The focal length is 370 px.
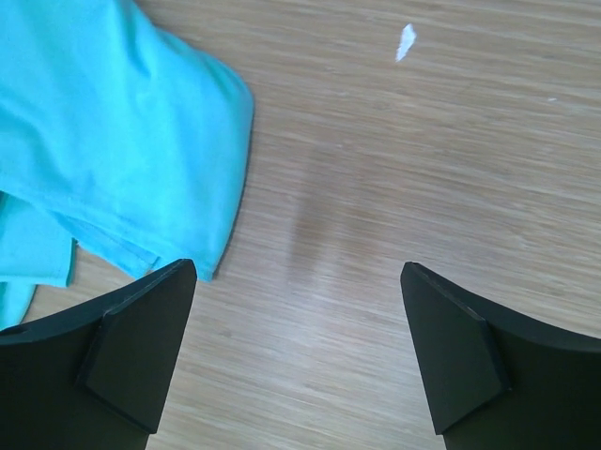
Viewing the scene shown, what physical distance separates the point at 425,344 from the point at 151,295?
8.8 centimetres

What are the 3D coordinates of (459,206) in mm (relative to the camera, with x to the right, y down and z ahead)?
(121, -14, 282)

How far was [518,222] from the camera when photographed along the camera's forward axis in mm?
276

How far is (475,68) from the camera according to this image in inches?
10.94

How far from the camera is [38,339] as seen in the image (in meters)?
0.064

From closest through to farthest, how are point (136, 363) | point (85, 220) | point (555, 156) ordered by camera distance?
point (136, 363) → point (555, 156) → point (85, 220)

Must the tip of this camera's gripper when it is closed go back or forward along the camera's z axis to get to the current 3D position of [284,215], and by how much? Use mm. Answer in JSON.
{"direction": "forward", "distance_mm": 152}

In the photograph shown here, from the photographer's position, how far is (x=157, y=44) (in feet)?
0.895

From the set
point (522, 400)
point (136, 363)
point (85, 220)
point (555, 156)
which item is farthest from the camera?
point (85, 220)

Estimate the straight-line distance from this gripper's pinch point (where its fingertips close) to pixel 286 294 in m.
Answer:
0.158

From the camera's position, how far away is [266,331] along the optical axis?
305mm

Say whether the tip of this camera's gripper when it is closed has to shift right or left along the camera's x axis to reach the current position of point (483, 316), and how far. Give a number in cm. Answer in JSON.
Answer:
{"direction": "right", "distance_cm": 4.6}

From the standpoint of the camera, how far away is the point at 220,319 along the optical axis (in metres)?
0.310

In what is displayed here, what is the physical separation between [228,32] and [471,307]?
0.296 metres

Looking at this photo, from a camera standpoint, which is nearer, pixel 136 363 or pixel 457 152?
pixel 136 363

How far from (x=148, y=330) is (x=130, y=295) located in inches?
0.50

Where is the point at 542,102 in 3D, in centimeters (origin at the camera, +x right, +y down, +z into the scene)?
(18.0, -9.1, 27.2)

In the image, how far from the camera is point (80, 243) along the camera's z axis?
0.316 meters

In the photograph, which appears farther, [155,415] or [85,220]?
[85,220]

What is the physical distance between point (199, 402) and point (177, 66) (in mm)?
276

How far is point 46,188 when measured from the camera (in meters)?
0.295

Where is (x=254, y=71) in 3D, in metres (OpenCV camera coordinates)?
(-0.039, -0.126, 0.302)

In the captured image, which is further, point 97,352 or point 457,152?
point 457,152

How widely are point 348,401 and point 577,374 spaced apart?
0.271 metres

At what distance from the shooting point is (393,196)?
0.289 m

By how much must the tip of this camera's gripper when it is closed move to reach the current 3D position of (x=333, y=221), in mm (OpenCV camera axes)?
(28, -20, 146)

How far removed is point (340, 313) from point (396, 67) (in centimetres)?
19.9
